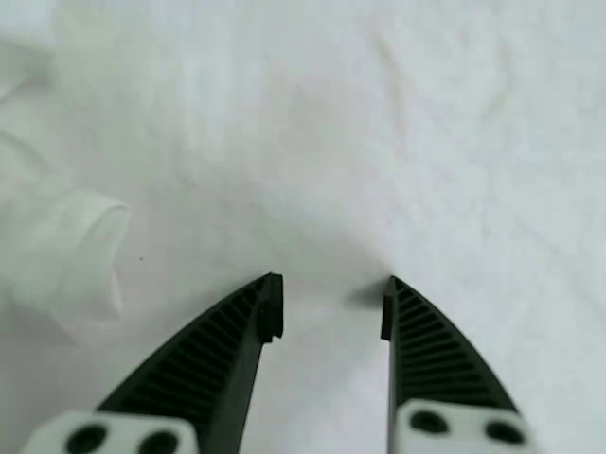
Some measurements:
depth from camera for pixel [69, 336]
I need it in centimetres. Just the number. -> 14.9
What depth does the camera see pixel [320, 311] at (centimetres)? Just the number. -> 14.8
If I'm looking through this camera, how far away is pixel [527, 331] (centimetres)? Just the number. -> 14.6
